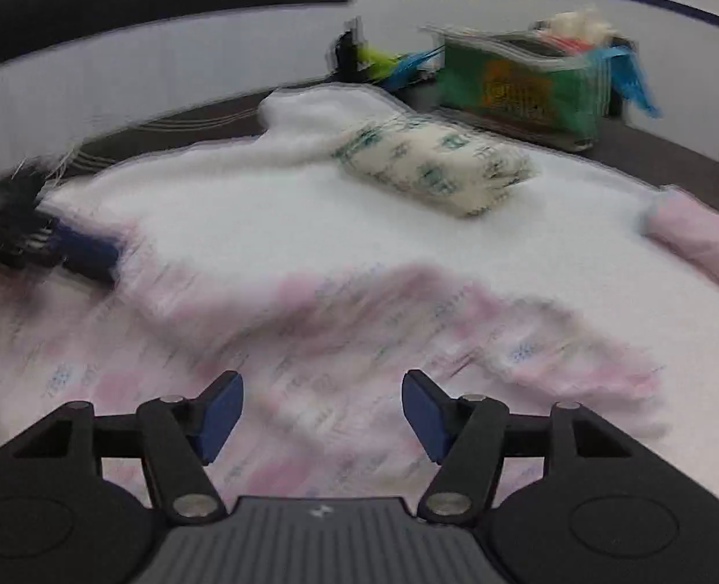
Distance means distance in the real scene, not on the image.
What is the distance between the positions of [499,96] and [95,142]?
26.81 inches

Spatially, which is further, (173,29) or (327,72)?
(327,72)

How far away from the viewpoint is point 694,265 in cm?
32.8

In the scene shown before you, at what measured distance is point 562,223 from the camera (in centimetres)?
38.0

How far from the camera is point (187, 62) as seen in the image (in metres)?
1.753

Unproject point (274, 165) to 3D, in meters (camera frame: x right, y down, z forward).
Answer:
(-0.096, -0.145, 0.476)

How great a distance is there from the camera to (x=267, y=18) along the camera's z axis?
6.327 ft

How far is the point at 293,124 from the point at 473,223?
0.909ft

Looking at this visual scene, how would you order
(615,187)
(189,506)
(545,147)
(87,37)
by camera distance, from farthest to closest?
(87,37), (545,147), (615,187), (189,506)

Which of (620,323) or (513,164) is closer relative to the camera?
(620,323)

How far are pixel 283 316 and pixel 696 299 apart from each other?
0.337 meters

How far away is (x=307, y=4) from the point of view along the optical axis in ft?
6.696

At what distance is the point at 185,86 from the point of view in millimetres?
1806

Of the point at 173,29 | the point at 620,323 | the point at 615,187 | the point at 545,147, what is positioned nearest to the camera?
the point at 620,323

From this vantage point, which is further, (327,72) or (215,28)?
(327,72)

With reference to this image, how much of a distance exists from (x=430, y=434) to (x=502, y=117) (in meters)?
0.647

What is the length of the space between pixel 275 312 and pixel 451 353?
78mm

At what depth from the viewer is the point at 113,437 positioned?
0.076 meters

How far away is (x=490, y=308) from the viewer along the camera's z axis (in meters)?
0.199

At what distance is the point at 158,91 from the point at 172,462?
2.121 m

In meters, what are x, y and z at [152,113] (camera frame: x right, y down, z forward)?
(-0.964, -0.840, 1.749)

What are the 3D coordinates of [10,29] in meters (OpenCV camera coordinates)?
(-1.382, -1.056, 1.067)

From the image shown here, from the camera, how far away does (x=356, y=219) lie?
37.6 cm
